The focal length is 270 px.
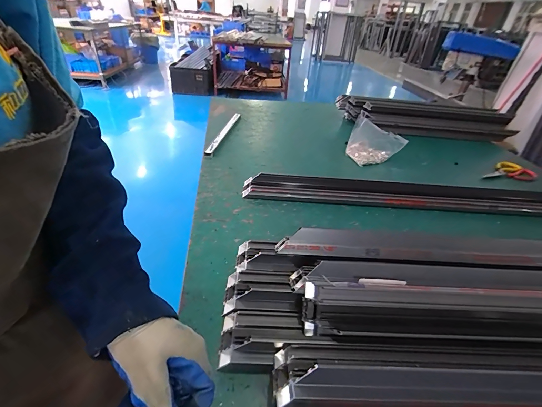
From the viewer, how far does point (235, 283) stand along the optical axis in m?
0.457

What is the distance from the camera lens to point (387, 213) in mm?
707

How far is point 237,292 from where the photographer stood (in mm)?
435

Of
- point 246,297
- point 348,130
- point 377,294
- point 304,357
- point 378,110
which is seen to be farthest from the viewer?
point 348,130

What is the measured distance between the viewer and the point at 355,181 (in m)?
0.713

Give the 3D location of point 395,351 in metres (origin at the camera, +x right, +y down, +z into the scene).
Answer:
(0.163, 0.195, 0.356)

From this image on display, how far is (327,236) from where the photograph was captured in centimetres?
47.0

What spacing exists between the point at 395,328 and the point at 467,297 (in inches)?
4.73

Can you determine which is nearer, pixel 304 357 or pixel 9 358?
pixel 9 358

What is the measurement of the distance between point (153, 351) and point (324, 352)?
21.5 cm

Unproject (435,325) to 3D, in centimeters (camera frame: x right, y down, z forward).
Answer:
(22.8, 16.8, 37.5)

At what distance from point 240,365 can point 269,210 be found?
0.359 m

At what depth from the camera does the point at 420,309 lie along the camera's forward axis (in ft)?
1.248

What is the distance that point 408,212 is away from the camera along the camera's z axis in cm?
70.7

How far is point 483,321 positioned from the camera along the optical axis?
37.9 centimetres

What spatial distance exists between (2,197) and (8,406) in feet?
0.733

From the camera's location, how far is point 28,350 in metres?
0.251

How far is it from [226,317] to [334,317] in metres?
0.163

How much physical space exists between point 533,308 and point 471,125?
1.024 metres

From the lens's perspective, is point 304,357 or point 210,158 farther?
point 210,158

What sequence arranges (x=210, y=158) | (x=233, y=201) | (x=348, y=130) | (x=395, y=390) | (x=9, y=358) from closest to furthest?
(x=9, y=358)
(x=395, y=390)
(x=233, y=201)
(x=210, y=158)
(x=348, y=130)

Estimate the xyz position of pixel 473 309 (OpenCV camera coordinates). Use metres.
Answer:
(0.288, 0.151, 0.385)

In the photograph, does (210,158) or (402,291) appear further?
(210,158)
